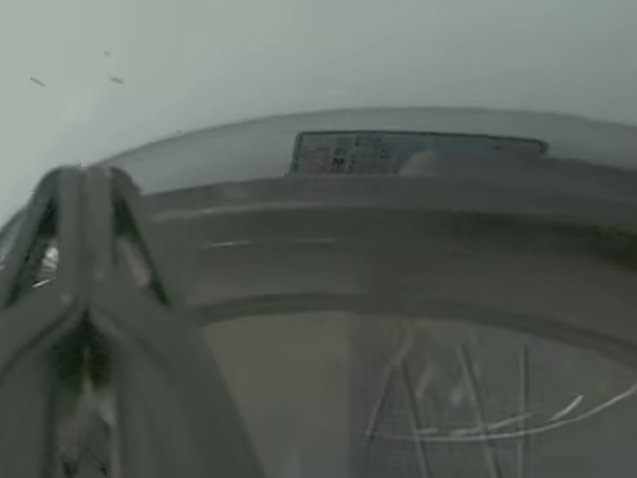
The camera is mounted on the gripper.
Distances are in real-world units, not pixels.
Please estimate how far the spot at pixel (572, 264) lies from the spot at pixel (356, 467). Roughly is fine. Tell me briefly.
Best guess: 34cm.
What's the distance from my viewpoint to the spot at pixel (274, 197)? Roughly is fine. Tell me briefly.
Roughly 26cm.
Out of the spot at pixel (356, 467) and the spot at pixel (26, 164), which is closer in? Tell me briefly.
The spot at pixel (26, 164), by the look of it.
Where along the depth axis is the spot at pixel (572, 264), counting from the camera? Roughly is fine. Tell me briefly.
Somewhere near 27cm.
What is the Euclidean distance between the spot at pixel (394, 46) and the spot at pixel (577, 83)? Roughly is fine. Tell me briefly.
About 5cm apart.
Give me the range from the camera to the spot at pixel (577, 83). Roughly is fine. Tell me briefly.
About 26cm from the camera.
